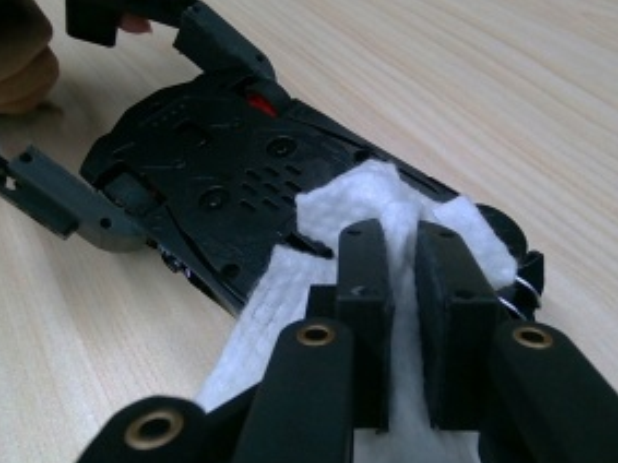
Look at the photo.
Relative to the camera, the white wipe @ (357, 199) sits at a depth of 10 cm.
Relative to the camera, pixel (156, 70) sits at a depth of 24 cm.
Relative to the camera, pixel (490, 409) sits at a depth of 7 cm.
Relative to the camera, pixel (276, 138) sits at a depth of 16 cm.
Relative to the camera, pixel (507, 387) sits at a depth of 6 cm.
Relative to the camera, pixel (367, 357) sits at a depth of 7 cm.
